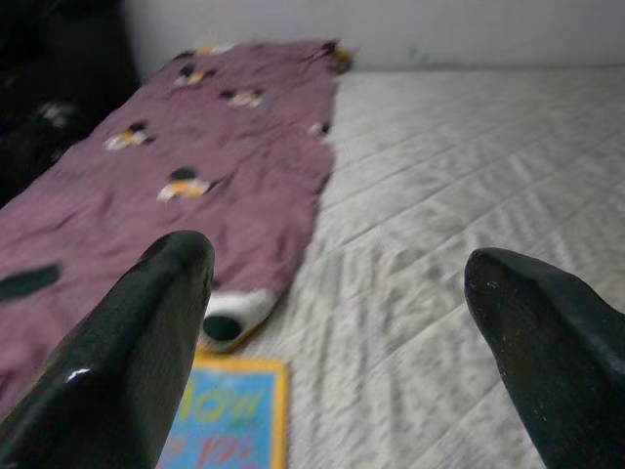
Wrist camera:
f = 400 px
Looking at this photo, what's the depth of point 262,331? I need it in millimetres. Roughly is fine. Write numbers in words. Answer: Four hundred ninety-six millimetres.
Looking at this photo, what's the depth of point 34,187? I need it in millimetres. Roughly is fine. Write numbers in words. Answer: Eight hundred twenty-three millimetres.
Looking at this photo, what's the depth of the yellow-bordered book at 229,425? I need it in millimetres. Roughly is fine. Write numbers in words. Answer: Three hundred ninety millimetres.
